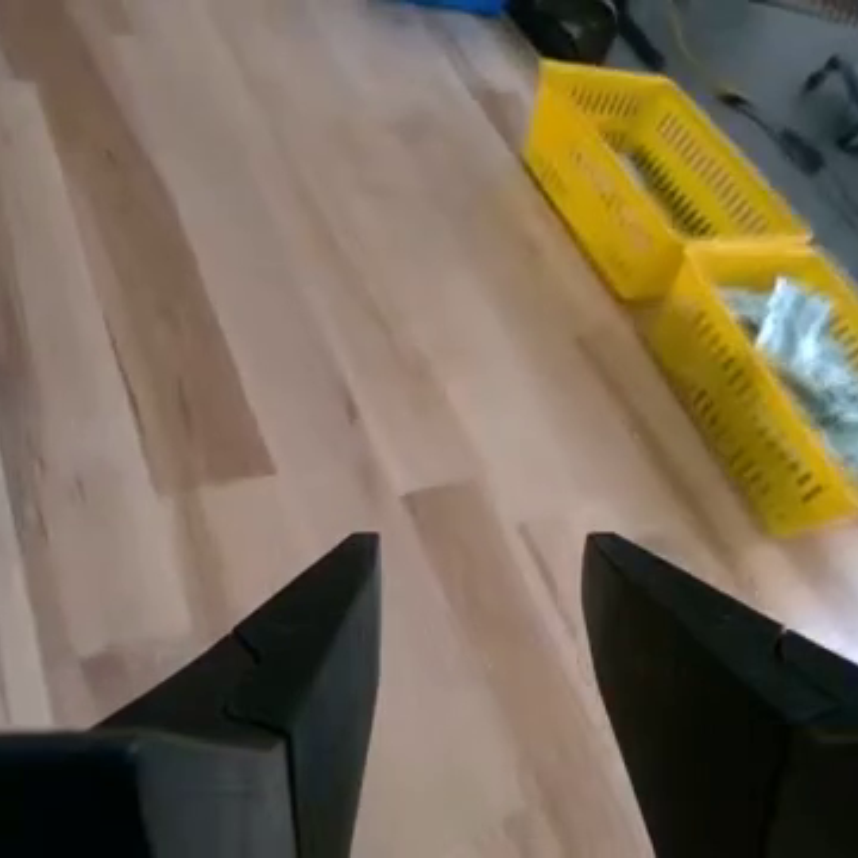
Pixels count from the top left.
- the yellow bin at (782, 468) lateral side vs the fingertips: Right
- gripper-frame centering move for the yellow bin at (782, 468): 15.1 centimeters right, 8.2 centimeters down
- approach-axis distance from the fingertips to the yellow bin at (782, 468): 22.5 centimeters
